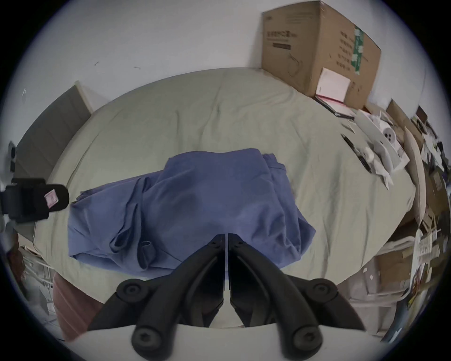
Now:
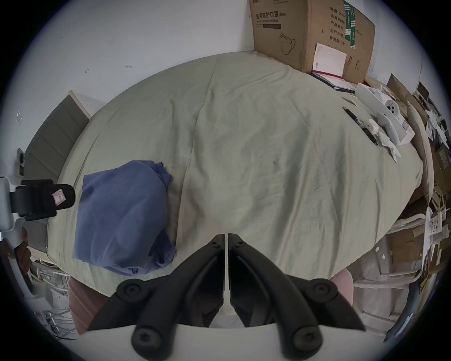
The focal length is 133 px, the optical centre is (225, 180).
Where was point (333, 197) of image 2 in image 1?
[324, 223]
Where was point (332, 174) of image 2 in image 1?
[326, 201]
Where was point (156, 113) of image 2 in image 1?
[160, 121]
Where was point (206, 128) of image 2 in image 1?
[210, 145]
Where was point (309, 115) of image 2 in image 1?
[309, 142]
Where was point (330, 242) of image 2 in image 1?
[319, 265]
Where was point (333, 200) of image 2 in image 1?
[324, 226]
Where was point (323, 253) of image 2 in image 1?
[311, 274]
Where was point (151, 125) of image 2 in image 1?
[155, 133]
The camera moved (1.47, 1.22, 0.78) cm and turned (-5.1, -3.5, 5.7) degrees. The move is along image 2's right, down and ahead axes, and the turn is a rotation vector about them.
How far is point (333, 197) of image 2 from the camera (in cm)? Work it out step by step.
In image 1: (324, 223)
Lens distortion: too large to triangulate
Estimated depth ≈ 15.0 cm
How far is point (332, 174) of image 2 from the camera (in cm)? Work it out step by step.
In image 1: (326, 201)
Lens distortion: too large to triangulate
Estimated depth ≈ 16.6 cm
